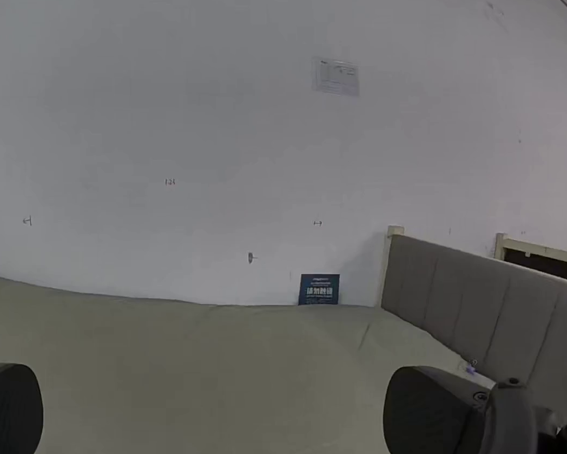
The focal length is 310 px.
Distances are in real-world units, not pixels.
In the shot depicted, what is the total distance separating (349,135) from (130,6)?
111.3 cm

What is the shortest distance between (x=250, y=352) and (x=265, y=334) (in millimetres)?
133

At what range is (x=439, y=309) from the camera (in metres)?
0.91

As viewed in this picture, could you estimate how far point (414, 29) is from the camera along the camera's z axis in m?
1.32

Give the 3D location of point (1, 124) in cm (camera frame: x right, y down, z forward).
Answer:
(-120.9, -45.5, 89.6)

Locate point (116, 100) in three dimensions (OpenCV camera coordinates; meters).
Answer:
(-0.646, -0.510, 1.028)

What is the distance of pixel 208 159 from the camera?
1149 millimetres

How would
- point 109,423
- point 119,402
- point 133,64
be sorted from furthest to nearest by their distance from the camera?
point 133,64, point 119,402, point 109,423

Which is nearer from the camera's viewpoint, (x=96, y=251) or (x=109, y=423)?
(x=109, y=423)

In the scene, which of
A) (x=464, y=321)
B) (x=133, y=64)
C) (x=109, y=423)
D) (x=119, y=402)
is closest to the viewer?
(x=109, y=423)

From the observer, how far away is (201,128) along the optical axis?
112.8cm

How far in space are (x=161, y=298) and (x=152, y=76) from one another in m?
0.91

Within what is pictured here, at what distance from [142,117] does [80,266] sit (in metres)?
0.67

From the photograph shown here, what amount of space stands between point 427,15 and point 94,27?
167.4 centimetres

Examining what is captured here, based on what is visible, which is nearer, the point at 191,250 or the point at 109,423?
the point at 109,423

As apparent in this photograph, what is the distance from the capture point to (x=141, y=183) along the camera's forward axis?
3.589 ft

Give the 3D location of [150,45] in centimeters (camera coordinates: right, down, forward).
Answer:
(-51.4, -74.9, 103.1)

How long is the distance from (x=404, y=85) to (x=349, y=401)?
52.53 inches

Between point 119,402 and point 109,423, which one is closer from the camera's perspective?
point 109,423

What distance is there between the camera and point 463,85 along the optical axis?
1417 mm

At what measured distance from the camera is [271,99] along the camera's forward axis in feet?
3.88

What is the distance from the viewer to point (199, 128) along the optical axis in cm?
112.6

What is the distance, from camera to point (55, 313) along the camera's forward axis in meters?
0.78
